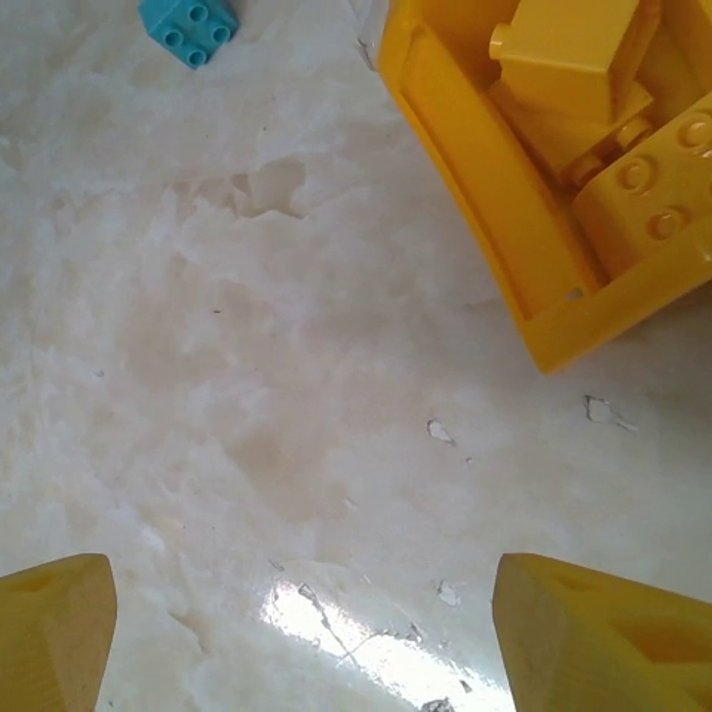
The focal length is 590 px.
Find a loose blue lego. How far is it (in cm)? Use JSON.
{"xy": [190, 27], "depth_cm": 26.6}
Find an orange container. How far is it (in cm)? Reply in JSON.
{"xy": [479, 195], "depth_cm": 16.9}
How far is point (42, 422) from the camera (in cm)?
32.0
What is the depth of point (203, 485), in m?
0.256
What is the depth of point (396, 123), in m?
0.227
